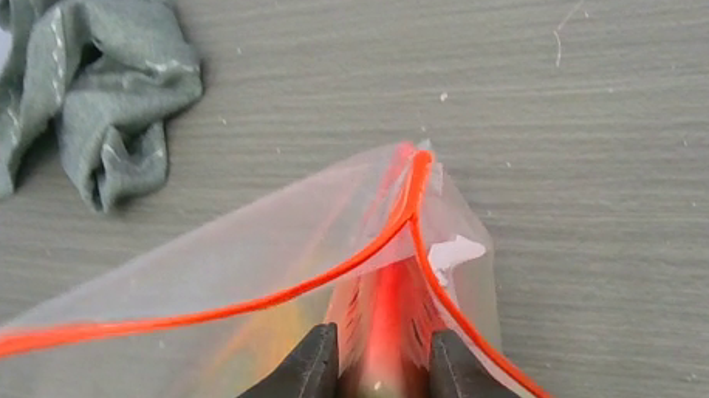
1. How far to the side of the end effector does the bag at x=127, y=377 lie?
[A] 18.4 cm to the left
[B] 18.4 cm to the right
[A]
2. What distance is the bag at x=127, y=377 from the camera at?
[A] 77.2 cm
[B] 140.3 cm
[C] 42.5 cm
[D] 23.4 cm
[C]
